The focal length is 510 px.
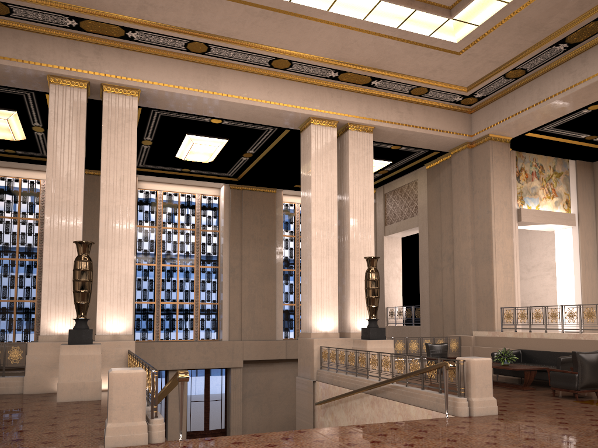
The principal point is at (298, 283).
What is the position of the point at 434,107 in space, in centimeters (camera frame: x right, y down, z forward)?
(363, -472, 1382)

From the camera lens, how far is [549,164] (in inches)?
613

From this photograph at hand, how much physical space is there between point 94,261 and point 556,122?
46.6 feet

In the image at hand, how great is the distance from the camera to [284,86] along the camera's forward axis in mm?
12215

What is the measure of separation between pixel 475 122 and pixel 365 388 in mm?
8765

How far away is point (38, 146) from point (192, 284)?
6559mm

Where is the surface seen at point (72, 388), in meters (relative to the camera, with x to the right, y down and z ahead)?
(-3.85, 1.80, 8.72)

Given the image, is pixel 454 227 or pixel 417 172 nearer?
pixel 454 227

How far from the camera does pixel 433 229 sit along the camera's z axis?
52.3 ft

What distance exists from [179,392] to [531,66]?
36.0ft

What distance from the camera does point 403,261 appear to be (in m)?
22.0

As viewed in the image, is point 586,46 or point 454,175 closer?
point 586,46

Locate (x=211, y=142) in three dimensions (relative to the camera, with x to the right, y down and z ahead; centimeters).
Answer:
(-246, -395, 1439)

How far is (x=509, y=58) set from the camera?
38.3 ft

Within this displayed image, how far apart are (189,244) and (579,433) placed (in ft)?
48.6

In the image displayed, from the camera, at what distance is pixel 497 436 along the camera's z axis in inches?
237

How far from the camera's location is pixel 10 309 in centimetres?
1636

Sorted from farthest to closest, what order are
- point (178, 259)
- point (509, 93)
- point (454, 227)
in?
point (178, 259), point (454, 227), point (509, 93)

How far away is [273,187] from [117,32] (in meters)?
9.20

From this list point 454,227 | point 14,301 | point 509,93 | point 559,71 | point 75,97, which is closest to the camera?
point 75,97

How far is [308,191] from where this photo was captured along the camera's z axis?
41.6 feet

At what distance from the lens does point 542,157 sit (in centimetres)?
1548

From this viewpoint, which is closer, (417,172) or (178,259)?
(417,172)
